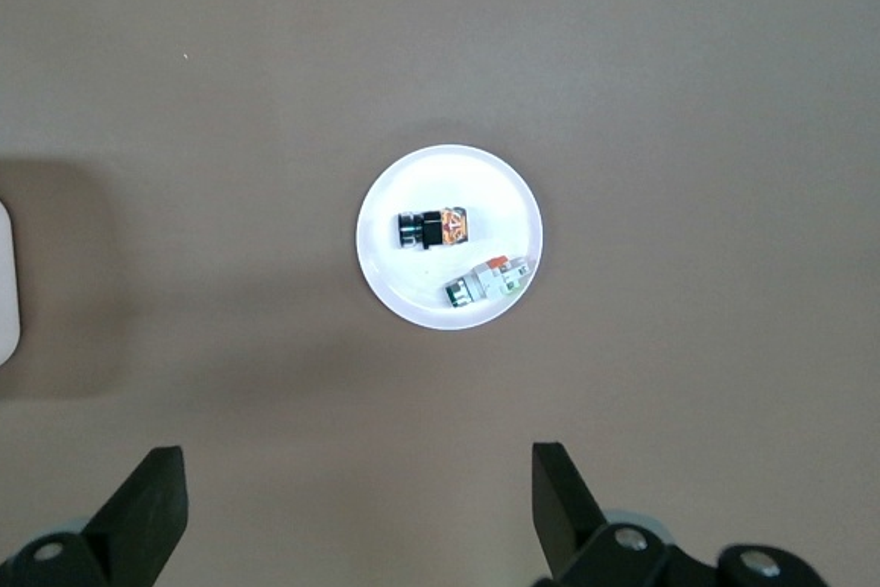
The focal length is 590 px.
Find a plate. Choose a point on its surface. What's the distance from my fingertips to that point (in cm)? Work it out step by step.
Where the fingertips would meet: pixel (358, 455), depth ≈ 16.4 cm
Plate: pixel (402, 280), depth ≈ 60.8 cm
Ahead = object depth − fingertip depth = 60.8 − 16.4 = 44.4 cm
Right of the fingertips ≈ 1.6 cm
Down from the fingertips ≈ -1.9 cm
Distance = √(ahead² + right² + down²) = √(44.4² + 1.6² + (-1.9)²) = 44.5 cm
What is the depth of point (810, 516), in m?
0.63
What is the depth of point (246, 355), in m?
0.62
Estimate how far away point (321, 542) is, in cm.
64.9
